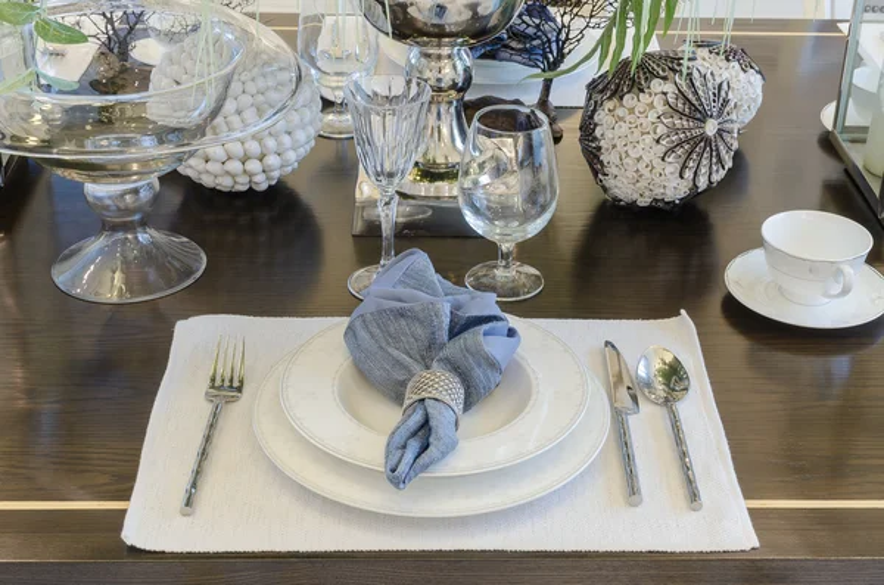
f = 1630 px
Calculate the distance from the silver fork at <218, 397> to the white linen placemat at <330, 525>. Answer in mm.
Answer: 185 mm.
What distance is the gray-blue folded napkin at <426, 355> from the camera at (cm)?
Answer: 133.2 cm.
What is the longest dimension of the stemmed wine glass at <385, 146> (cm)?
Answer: 20.1 cm.
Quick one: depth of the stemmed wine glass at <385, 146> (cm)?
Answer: 145.9 cm.
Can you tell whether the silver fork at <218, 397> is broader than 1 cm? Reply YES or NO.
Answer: YES.
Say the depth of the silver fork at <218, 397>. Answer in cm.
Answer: 134.7 cm.
